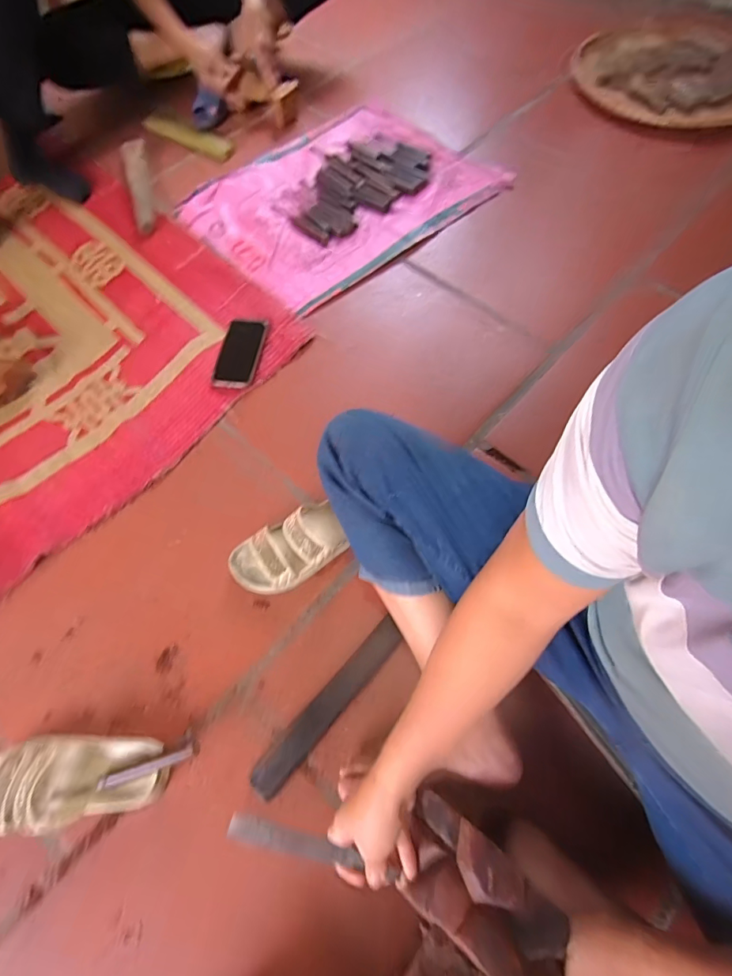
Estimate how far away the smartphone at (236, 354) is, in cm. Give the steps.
Edge pixels: (250, 319), (230, 389)
Real size across the line of sight ≈ 13.5 cm
Size in pixels = √((250 − 230)² + (389 − 319)²) = 73 px
Focal length ≈ 450 px
Depth = focal length × real size ÷ size in pixels = 450 × 13.5 ÷ 73 = 83.2 cm
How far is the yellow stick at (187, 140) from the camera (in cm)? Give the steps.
Edge pixels: (145, 119), (232, 154)
Real size across the line of sight ≈ 24.3 cm
Size in pixels = √((232 − 145)² + (154 − 119)²) = 94 px
Depth = focal length × real size ÷ size in pixels = 450 × 24.3 ÷ 94 = 116.3 cm
